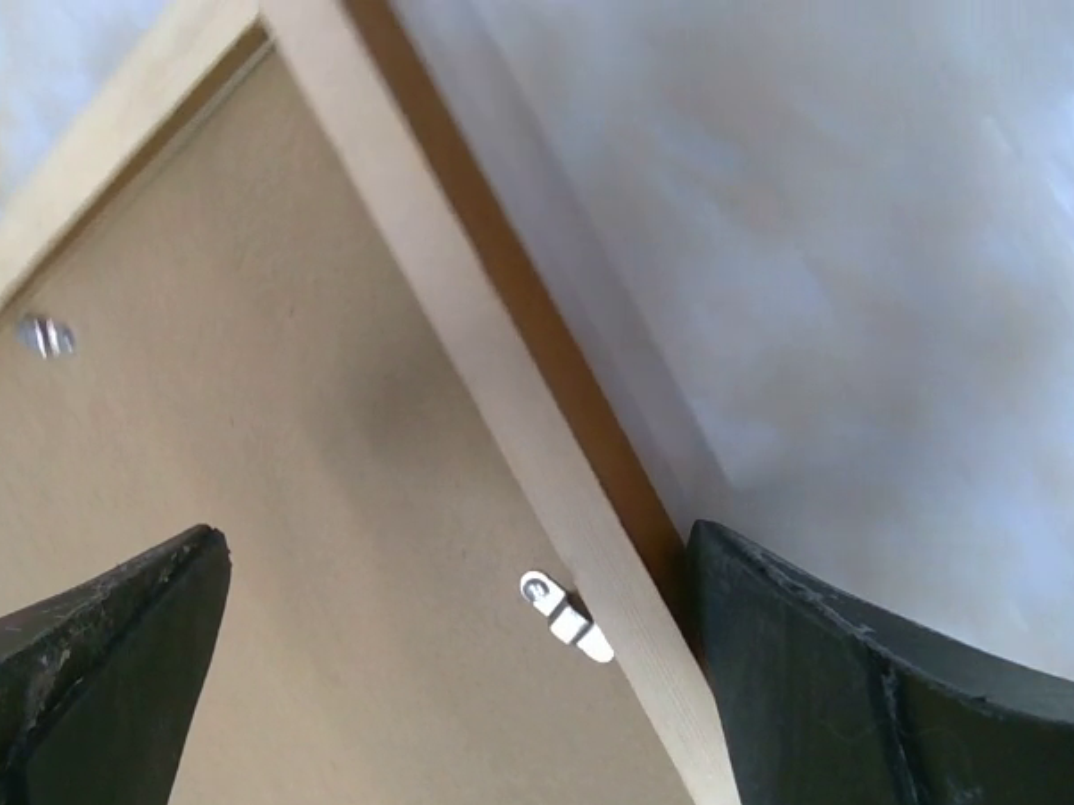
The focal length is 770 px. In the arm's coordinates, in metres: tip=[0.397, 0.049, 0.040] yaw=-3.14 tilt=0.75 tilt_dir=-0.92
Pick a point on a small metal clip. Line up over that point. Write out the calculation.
Small metal clip: at (573, 629)
Where the gripper would land: (503, 506)
Offset right in the image ≈ 0.018 m
Offset up in the image ≈ -0.024 m
Image right, in the arm's axes = (cos(yaw), sin(yaw)) = (cos(-3.14), sin(-3.14)) = (-1.000, -0.002)
Image up, in the arm's axes = (-sin(yaw), cos(yaw)) = (0.002, -1.000)
Move = offset right · image right + offset up · image up = 0.018 · (-1.000, -0.002) + (-0.024) · (0.002, -1.000) = (-0.018, 0.024) m
Goal = tip + move = (0.397, 0.049) + (-0.018, 0.024) = (0.379, 0.073) m
Distance to move = √((-0.018)² + 0.024²) = 0.030 m
Lined up to begin with (within 0.02 m)? 0.030 ≥ 0.02, so no
